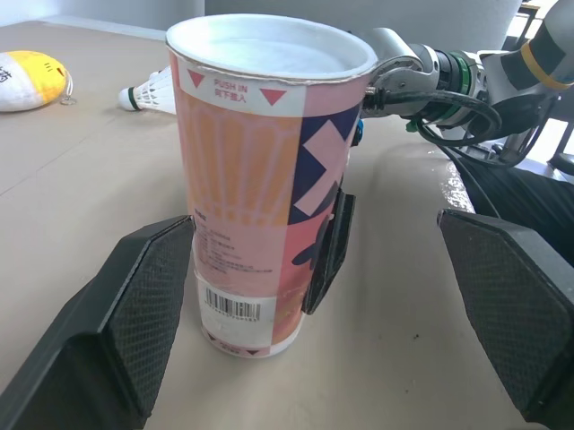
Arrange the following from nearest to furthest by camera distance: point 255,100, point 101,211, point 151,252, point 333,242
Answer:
point 151,252 < point 255,100 < point 333,242 < point 101,211

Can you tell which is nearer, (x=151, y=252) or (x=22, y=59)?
(x=151, y=252)

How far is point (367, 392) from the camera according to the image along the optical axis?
18.0cm

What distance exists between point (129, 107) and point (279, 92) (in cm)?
34.8

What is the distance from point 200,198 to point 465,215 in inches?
3.46

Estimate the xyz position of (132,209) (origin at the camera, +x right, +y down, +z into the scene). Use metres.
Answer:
(-0.121, -0.004, 0.273)

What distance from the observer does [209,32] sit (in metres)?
0.122

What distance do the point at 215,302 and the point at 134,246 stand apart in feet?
0.314

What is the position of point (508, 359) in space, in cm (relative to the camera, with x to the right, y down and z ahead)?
(4.4, 2.9, 7.0)

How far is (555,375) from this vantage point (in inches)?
2.37

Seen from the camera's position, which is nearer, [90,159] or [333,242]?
[333,242]

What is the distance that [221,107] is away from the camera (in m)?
0.105

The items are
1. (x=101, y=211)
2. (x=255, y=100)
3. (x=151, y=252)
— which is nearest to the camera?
(x=151, y=252)

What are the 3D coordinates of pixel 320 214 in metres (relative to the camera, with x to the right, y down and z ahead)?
(0.012, 0.000, 0.136)

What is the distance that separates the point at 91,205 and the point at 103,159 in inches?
2.96

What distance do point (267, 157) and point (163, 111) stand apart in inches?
14.17

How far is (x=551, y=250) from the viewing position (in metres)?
0.069

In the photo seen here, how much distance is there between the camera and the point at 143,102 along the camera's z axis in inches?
14.70

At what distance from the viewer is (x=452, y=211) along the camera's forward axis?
9.9 centimetres

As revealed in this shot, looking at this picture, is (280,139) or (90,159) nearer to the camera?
(280,139)

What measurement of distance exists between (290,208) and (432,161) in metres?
0.343

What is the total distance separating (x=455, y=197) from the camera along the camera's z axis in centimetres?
35.8

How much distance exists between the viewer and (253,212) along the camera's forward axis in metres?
0.124
